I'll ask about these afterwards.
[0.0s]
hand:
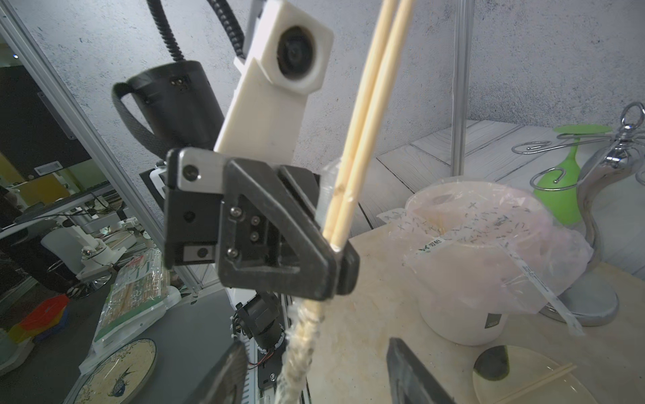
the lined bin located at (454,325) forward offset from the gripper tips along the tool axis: 0.224 meters.
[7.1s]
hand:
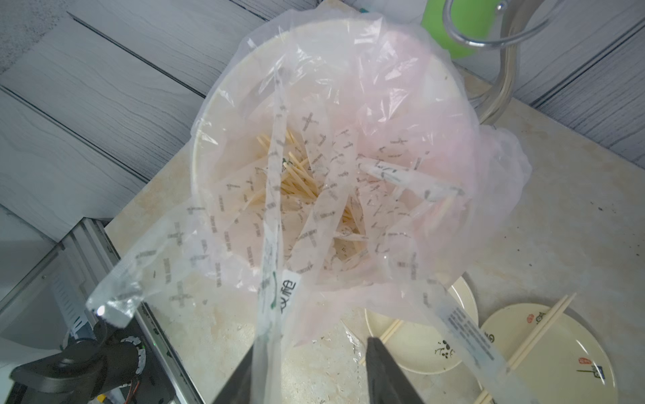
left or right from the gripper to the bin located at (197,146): Left.
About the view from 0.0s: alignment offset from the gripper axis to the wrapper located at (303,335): 0.007 meters left, 0.004 meters up.
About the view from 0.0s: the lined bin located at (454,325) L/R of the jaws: Right.
